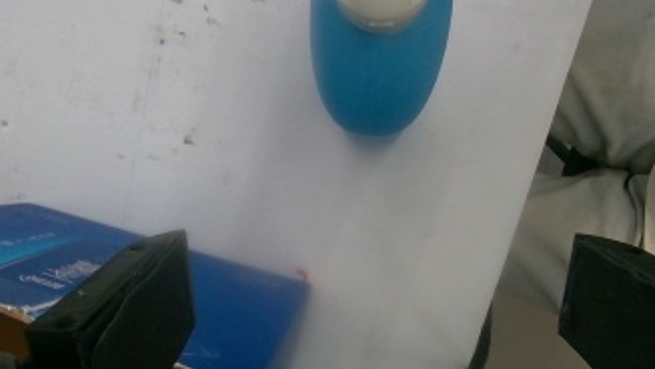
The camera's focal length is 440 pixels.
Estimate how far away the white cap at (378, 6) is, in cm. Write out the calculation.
Real size ≈ 2.6 cm
Opposite edges: (339, 6), (423, 6)
Apparent size = 423 − 339 = 84 px
Depth = focal length × real size / apparent size = 440 × 2.6 / 84 = 13.6 cm
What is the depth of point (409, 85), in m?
0.161
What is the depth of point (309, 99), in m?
0.321
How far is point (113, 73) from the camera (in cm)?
33.3
